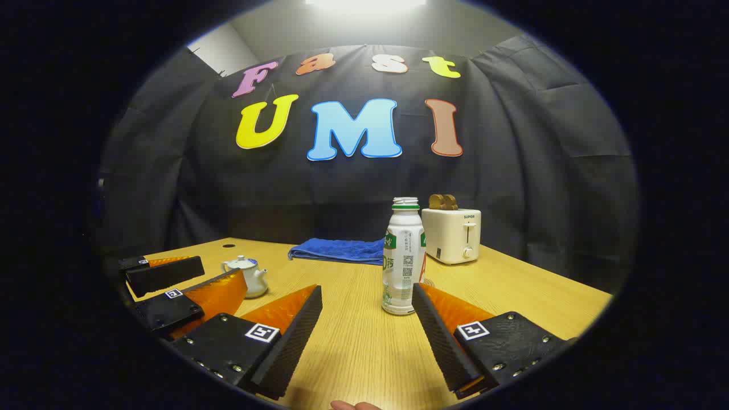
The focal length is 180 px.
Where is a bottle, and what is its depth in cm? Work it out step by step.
Location: (403, 267)
Edge pixels: (383, 255), (425, 257)
Apparent size = √((425 − 383)² + (257 − 255)²) = 42 px
Physical size ≈ 6.0 cm
Depth = focal length × physical size / apparent size = 180 × 6.0 / 42 = 25.7 cm
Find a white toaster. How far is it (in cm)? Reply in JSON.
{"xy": [452, 233], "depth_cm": 43.4}
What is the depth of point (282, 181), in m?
0.657
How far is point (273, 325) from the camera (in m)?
0.076
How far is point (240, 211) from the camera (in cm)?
65.6
